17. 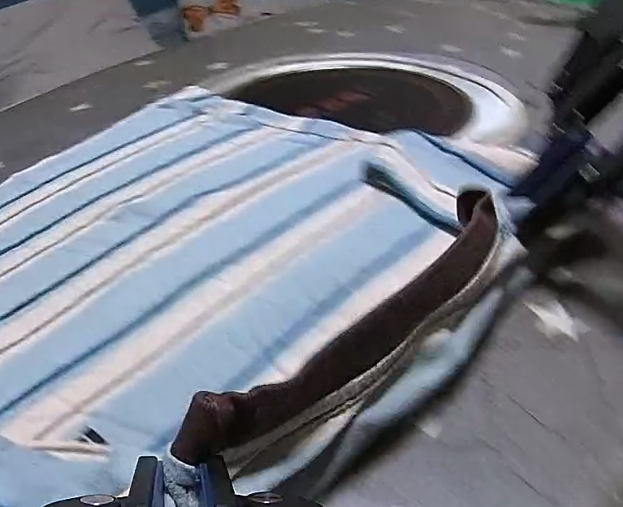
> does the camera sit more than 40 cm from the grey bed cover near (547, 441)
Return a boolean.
False
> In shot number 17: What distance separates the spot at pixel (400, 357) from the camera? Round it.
About 21 cm.
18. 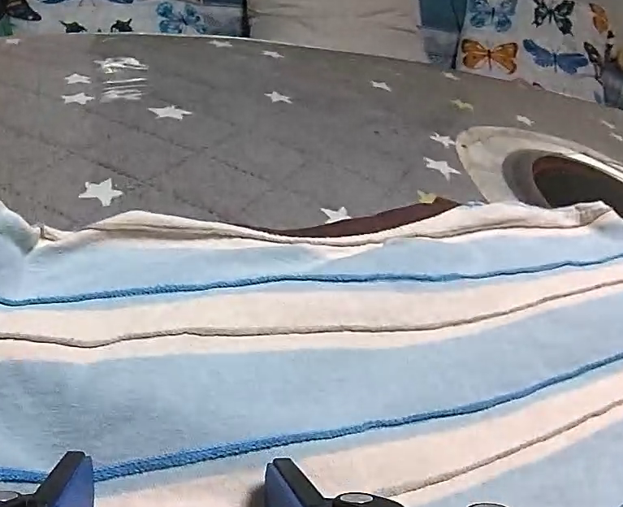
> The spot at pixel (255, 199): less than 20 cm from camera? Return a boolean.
False
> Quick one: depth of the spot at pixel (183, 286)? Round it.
About 21 cm.
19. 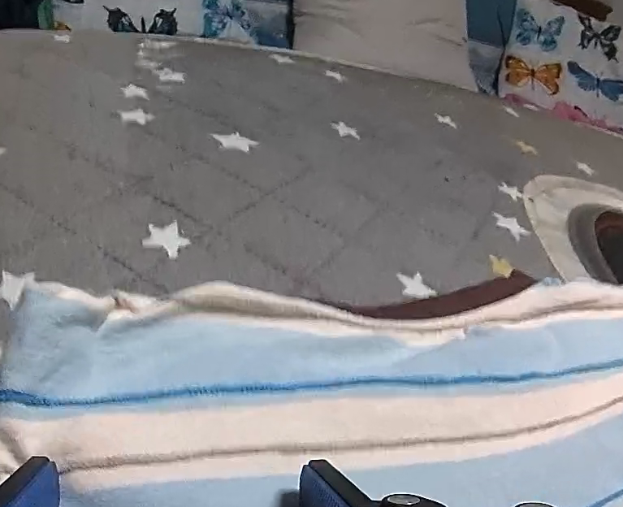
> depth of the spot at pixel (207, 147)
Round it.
About 38 cm.
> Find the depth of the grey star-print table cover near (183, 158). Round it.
About 36 cm.
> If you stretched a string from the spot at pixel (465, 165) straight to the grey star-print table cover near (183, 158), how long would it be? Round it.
About 23 cm.
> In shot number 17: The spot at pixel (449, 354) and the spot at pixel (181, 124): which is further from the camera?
The spot at pixel (181, 124).
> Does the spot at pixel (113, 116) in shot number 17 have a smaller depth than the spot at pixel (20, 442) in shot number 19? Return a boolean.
False
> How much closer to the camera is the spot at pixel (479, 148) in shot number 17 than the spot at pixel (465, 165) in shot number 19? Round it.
8 cm.
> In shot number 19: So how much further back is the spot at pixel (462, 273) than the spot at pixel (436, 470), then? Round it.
About 13 cm.
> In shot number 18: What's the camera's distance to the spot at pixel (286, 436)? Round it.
About 18 cm.
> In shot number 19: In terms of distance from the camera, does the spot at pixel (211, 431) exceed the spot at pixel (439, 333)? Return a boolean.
False
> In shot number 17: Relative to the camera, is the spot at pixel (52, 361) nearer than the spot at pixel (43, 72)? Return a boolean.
True
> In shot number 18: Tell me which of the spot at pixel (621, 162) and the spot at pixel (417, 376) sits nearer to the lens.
The spot at pixel (417, 376).
